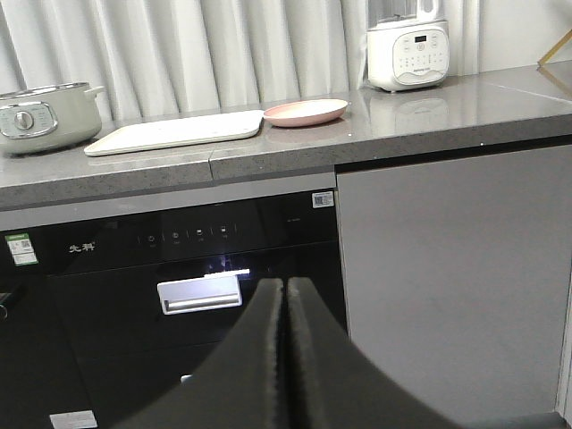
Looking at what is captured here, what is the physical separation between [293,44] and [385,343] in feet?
2.955

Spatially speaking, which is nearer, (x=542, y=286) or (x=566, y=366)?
(x=542, y=286)

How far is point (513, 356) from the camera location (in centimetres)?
99.4

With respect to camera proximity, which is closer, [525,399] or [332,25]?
[525,399]

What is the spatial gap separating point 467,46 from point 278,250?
2.999 feet

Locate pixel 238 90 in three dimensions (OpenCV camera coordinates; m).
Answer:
(-0.153, -0.352, 1.405)

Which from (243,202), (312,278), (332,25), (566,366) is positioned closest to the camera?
(243,202)

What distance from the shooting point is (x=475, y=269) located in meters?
0.907

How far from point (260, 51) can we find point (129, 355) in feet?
3.054

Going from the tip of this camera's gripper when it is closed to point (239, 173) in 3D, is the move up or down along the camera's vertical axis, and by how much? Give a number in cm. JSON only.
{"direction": "up", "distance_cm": 8.1}

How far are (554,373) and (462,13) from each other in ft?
3.249

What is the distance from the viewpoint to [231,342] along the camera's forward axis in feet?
0.272

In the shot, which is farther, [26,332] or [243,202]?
[26,332]

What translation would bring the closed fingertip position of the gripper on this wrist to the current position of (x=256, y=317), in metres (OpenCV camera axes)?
(-0.006, -0.005, -0.024)

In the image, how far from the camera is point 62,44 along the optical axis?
52.03 inches

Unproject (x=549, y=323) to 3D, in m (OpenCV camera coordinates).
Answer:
(0.568, 0.263, 0.962)

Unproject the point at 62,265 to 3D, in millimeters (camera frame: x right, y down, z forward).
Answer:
(-447, 129, 886)

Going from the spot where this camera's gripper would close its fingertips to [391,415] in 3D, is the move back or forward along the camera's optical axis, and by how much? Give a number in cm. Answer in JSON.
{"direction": "back", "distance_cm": 5.9}

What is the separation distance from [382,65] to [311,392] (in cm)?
118.6

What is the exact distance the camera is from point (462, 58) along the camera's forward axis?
53.11 inches

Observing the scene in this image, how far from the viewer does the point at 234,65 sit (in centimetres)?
137.5

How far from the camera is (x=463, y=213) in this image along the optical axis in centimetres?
85.8

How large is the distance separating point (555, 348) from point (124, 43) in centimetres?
140.2

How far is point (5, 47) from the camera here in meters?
1.337

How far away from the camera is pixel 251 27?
4.374 ft

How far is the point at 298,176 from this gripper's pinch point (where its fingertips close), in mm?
715

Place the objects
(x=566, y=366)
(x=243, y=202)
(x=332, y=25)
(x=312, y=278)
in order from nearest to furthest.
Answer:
(x=243, y=202), (x=312, y=278), (x=566, y=366), (x=332, y=25)
